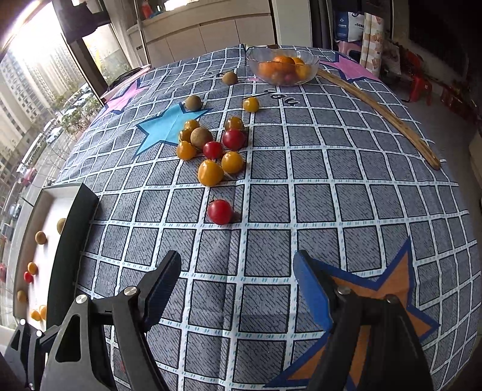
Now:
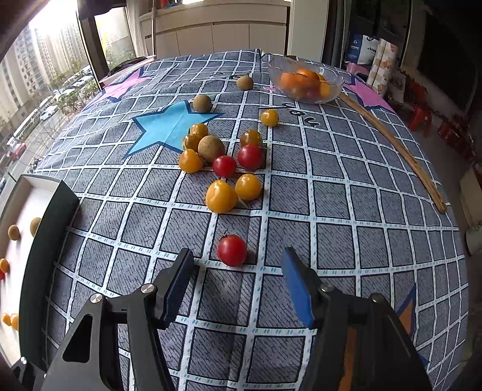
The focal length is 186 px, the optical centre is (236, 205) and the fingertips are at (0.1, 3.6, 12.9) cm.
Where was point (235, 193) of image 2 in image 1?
[221, 169]
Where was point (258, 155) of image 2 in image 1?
[240, 136]
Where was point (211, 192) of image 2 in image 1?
[201, 170]
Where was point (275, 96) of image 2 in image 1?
[258, 85]
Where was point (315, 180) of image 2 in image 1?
[292, 150]
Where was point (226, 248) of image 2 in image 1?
[214, 210]
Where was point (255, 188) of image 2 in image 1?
[238, 162]
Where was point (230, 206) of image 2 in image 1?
[218, 179]
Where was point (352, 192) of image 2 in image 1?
[329, 155]
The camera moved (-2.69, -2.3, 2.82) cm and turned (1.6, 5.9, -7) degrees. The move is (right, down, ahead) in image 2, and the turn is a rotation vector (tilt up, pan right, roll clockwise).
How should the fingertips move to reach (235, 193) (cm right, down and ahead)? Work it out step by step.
Same point in image 1: (221, 169)
Lens distortion: small
Without the rotation = (221, 169) rotated by (-1.6, -5.9, 7) degrees = (206, 171)
Parallax in x = 206 − 235 = -29 px
Pixels from centre = 206 − 236 = -30 px
Depth = (focal length × move right − pixels from centre × move ahead) ÷ parallax = (186 × (-2.69) − (-30) × 2.82) ÷ (-29) = (-500.34 − (-84.6)) ÷ (-29) = -415.74 ÷ (-29) = 14.3 cm
Right of the camera = (x − centre x) × depth ÷ focal length = (235 − 236) × 14.3 ÷ 186 = -0.1 cm
Down from the camera = (y − centre y) × depth ÷ focal length = (193 − 205) × 14.3 ÷ 186 = -0.9 cm
From the fingertips = (right, down, depth) − fingertips = (-0.1, -0.9, 14.3) − (0.1, 3.6, 12.9) = (-0.2, -4.5, 1.4) cm
Between the fingers? no
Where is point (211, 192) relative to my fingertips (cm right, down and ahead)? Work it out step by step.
Same point in image 1: (201, 170)
Lens distortion: small
Without the rotation = (201, 170) rotated by (-1.6, -5.9, 7) degrees = (185, 169)
Parallax in x = 185 − 211 = -26 px
Pixels from centre = 185 − 236 = -51 px
Depth = (focal length × move right − pixels from centre × move ahead) ÷ parallax = (186 × (-2.69) − (-51) × 2.82) ÷ (-26) = (-500.34 − (-143.82)) ÷ (-26) = -356.52 ÷ (-26) = 13.7 cm
Right of the camera = (x − centre x) × depth ÷ focal length = (211 − 236) × 13.7 ÷ 186 = -1.8 cm
Down from the camera = (y − centre y) × depth ÷ focal length = (192 − 205) × 13.7 ÷ 186 = -1.0 cm
From the fingertips = (right, down, depth) − fingertips = (-1.8, -1.0, 13.7) − (0.1, 3.6, 12.9) = (-1.9, -4.6, 0.8) cm
Between the fingers? no
